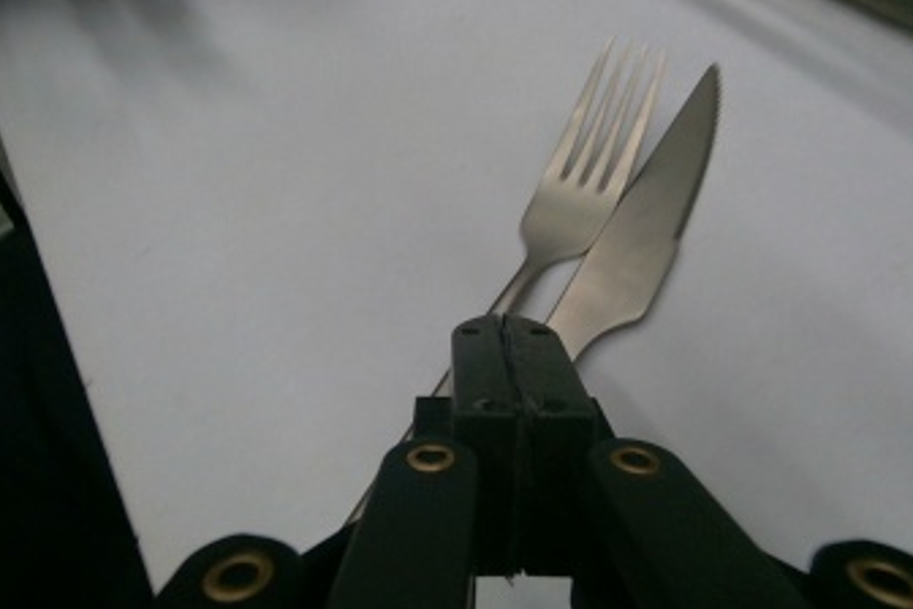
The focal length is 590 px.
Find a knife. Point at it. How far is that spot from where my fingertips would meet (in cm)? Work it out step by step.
Where the fingertips would meet: pixel (486, 352), depth ≈ 11.2 cm
Knife: pixel (610, 292), depth ≈ 15.4 cm
Forward = object depth - fingertip depth = 15.4 - 11.2 = 4.2 cm
Right of the fingertips ≈ 3.5 cm
Down from the fingertips ≈ -1.3 cm
Straight-line distance = √(forward² + right² + down²) = √(4.2² + 3.5² + (-1.3)²) = 5.6 cm
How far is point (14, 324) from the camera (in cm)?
27.0
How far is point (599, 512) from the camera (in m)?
0.07
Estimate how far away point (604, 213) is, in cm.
16.4
